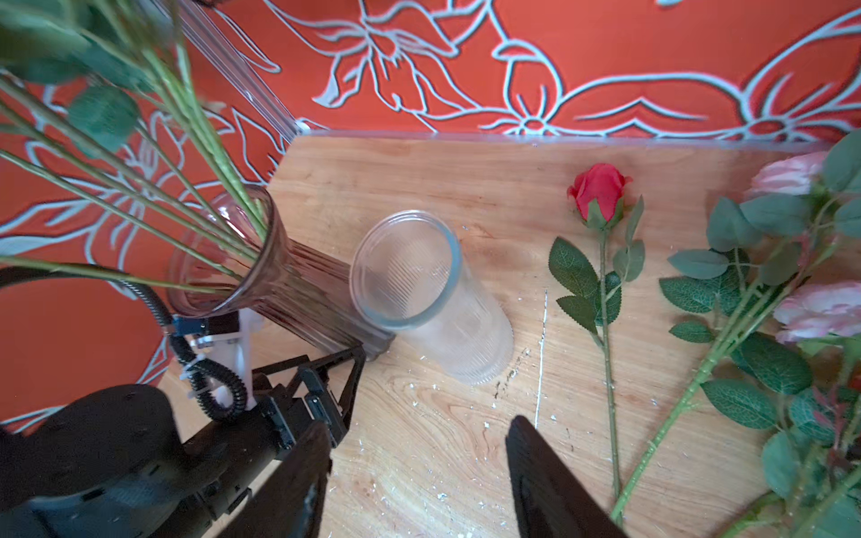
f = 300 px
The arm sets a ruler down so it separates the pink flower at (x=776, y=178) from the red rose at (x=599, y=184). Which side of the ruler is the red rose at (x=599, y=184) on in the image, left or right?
left

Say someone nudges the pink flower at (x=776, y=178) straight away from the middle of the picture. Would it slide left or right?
right

